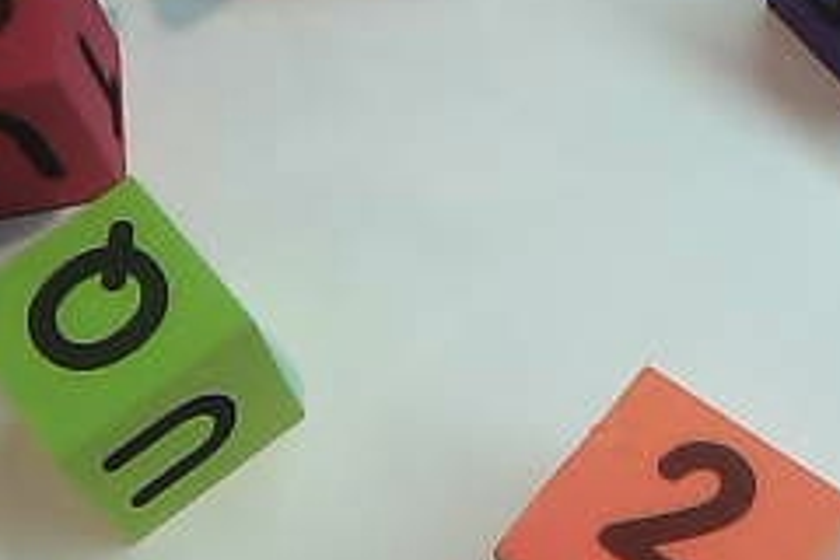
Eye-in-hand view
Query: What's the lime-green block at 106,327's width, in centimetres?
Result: 4.9
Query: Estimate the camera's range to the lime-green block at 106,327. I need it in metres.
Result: 0.342
